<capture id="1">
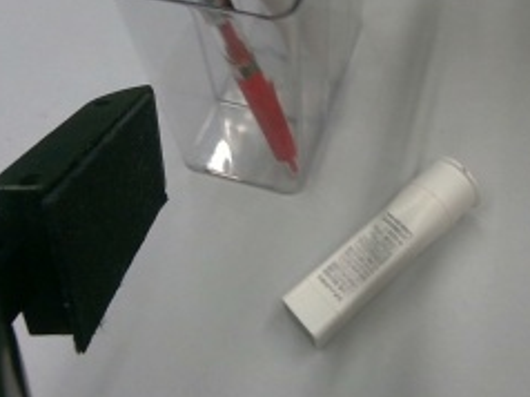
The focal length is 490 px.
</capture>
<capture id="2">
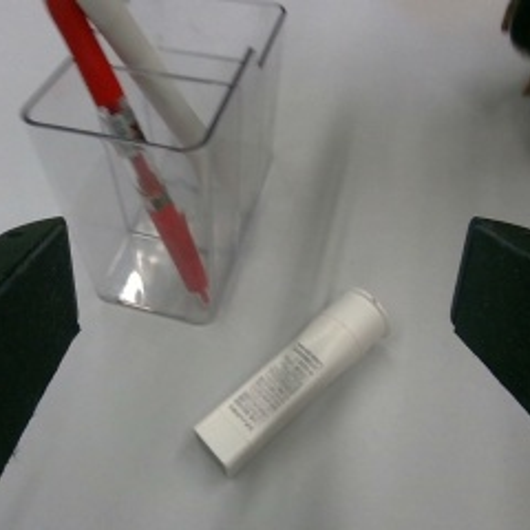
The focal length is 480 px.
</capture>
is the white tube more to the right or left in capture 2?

Right.

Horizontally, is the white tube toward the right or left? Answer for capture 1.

Right.

